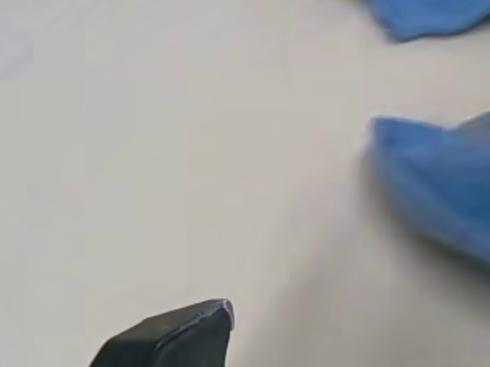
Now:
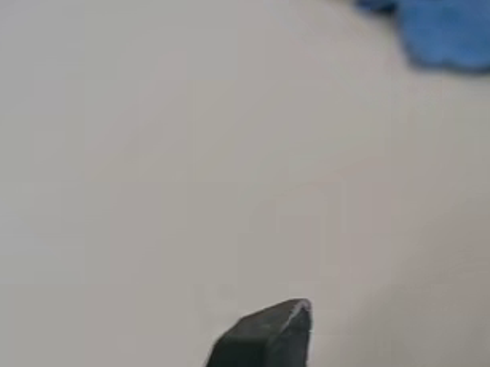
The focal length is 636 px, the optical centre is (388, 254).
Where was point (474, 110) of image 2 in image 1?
[468, 75]
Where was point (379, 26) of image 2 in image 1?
[345, 0]
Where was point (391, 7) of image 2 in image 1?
out of view
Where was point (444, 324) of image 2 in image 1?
out of view
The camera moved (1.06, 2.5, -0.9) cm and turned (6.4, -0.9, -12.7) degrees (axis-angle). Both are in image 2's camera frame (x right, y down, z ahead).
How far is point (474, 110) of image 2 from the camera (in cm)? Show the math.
In image 1: (468, 75)
Lens distortion: small
Corrected for the turn = (468, 75) rotated by (-6.4, 0.9, 12.7) degrees = (505, 171)
Disparity in y = 171 - 110 = 61 px
Pixels from centre = 171 - 254 = -83 px
Depth = (focal length · move down - pixels from centre · move ahead) / disparity = (636 · 2.5 - (-83) · (-0.9)) / 61 = (1590 - 74.7) / 61 = 1515.3 / 61 = 24.8 cm
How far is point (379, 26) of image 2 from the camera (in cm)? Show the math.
In image 1: (345, 0)
Lens distortion: small
Corrected for the turn = (345, 0) rotated by (-6.4, 0.9, 12.7) degrees = (403, 77)
Disparity in y = 77 - 26 = 51 px
Pixels from centre = 77 - 254 = -177 px
Depth = (focal length · move down - pixels from centre · move ahead) / disparity = (636 · 2.5 - (-177) · (-0.9)) / 51 = (1590 - 159.3) / 51 = 1430.7 / 51 = 28.1 cm
